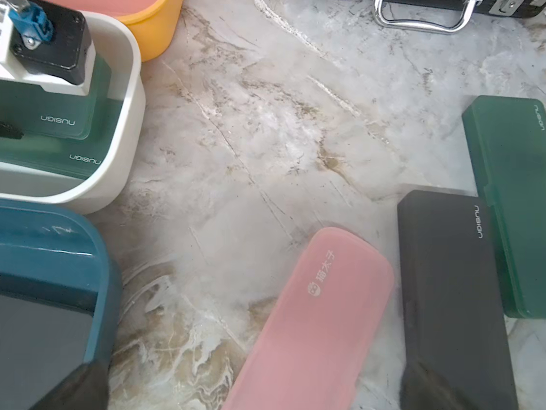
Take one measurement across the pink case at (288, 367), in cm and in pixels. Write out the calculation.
Real size ≈ 8.0 cm
Opposite edges: (250, 350), (353, 398)
Apparent size = √((353 - 250)² + (398 - 350)²) = 114 px
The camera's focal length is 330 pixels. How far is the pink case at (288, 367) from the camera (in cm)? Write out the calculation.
Depth = focal length · real size / apparent size = 330 · 8.0 / 114 = 23.2 cm
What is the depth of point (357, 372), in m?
0.243
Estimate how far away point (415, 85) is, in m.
0.359
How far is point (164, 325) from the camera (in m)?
0.261
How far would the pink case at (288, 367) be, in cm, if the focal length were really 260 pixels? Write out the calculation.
Depth = focal length · real size / apparent size = 260 · 8.0 / 114 = 18.2 cm
